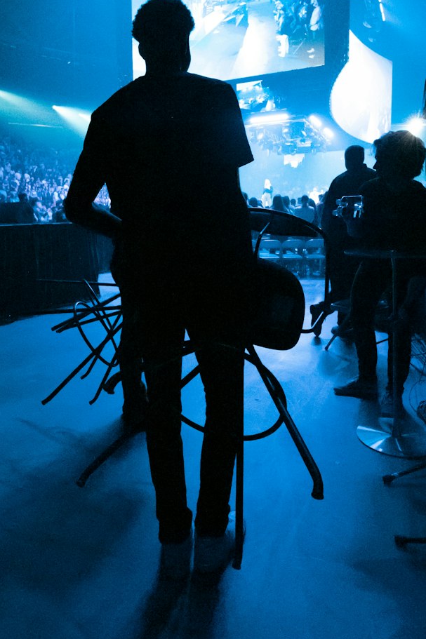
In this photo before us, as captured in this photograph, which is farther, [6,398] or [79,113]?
[79,113]

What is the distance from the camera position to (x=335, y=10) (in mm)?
10121

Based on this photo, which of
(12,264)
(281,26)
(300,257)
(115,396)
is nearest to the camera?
(115,396)

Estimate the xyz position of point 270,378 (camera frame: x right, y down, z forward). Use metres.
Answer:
(0.16, 0.15, 1.33)

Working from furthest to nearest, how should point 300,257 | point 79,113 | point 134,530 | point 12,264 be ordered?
point 79,113
point 300,257
point 12,264
point 134,530

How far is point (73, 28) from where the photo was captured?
1456cm

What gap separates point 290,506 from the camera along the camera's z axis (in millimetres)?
1837

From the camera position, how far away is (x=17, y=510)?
1804 mm

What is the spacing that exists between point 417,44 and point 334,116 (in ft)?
25.7

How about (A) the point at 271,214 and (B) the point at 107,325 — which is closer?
(A) the point at 271,214

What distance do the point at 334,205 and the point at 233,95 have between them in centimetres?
300

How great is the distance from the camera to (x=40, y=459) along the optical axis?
7.06ft

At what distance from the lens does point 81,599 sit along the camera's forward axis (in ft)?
4.56

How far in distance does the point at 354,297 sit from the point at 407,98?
51.3 ft

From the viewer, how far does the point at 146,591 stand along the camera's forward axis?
4.65 feet

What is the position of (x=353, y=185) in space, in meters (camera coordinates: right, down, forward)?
(1.14, -1.11, 3.59)

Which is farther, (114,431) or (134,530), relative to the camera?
(114,431)

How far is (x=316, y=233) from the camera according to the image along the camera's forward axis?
1266 millimetres

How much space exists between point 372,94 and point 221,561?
1767 cm

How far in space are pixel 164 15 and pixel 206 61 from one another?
41.2 ft

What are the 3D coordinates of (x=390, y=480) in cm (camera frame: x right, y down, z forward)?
(72, 63, 199)

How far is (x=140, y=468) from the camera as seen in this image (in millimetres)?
2100

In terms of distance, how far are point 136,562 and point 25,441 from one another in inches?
41.4
